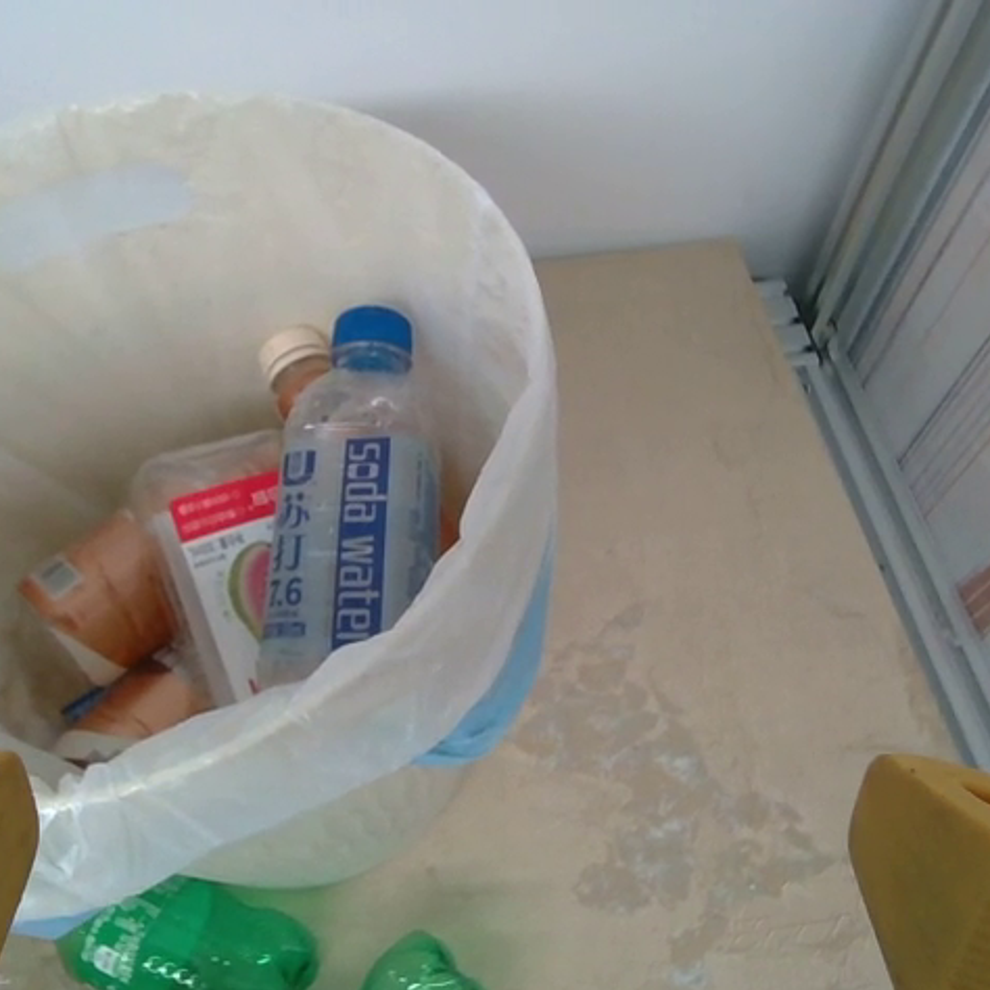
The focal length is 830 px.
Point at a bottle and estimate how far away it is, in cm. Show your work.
Location: (354, 527)
Opposite edges: (281, 492), (437, 510)
Apparent size = sqrt((437 - 281)^2 + (510 - 492)^2) = 157 px
True size: about 5.4 cm
Distance from the camera = focal length * true size / apparent size = 830 * 5.4 / 157 = 28.5 cm
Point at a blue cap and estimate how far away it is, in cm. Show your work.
Location: (379, 324)
Opposite edges: (336, 324), (411, 331)
Apparent size = sqrt((411 - 336)^2 + (331 - 324)^2) = 75 px
True size: about 3.0 cm
Distance from the camera = focal length * true size / apparent size = 830 * 3.0 / 75 = 33.2 cm
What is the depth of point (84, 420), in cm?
39.3
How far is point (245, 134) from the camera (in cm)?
31.4
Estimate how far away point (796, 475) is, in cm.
55.0
